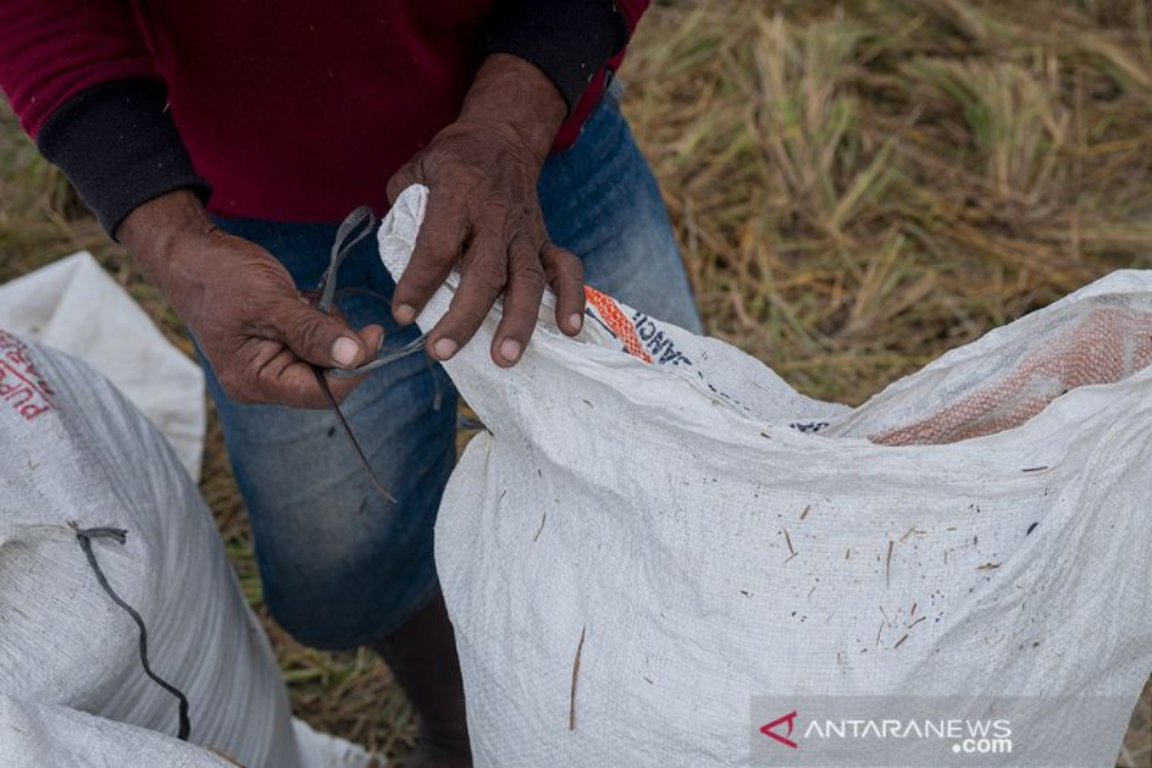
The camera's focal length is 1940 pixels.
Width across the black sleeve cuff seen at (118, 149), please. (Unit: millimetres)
approx. 104 millimetres
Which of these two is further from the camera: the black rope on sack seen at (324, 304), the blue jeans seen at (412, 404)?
the blue jeans
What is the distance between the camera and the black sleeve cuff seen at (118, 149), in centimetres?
approx. 114.1 centimetres
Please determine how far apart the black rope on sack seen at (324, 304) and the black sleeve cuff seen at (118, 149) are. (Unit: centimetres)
approx. 16.3 centimetres
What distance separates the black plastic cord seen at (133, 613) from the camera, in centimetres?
approx. 118.4 centimetres
